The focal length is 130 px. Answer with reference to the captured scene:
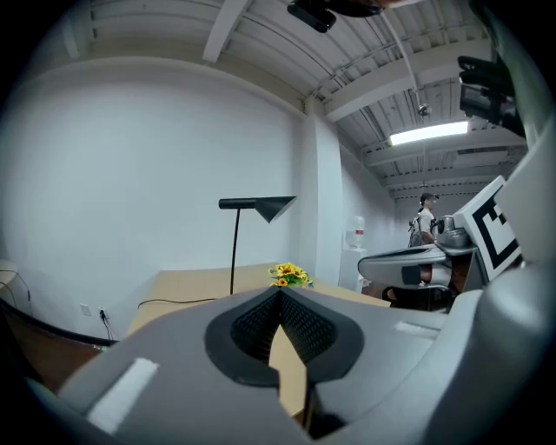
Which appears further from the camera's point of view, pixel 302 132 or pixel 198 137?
pixel 302 132

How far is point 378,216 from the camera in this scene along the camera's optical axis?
318.7 cm

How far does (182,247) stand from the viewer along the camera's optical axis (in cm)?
80.5

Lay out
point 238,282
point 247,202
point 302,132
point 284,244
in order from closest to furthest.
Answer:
point 247,202 < point 238,282 < point 284,244 < point 302,132

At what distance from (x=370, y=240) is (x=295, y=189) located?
8.668 ft

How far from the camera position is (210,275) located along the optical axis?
0.78 m

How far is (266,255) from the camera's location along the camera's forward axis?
118.6 centimetres

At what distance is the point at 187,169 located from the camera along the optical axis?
813 mm

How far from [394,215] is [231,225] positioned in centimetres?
638.3

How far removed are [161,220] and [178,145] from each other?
565mm

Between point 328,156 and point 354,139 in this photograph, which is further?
point 354,139

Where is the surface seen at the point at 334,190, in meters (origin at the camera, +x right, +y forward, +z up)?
(0.644, 1.421, 0.359)

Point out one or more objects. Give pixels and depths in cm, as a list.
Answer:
- lamp (258, 206): 47.1 cm

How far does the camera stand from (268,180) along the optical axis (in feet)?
3.94

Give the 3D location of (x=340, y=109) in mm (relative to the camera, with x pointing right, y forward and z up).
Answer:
(810, 1283, 1458)

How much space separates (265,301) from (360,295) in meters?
0.73

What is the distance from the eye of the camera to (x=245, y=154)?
1.07 metres

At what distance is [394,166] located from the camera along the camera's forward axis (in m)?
2.86
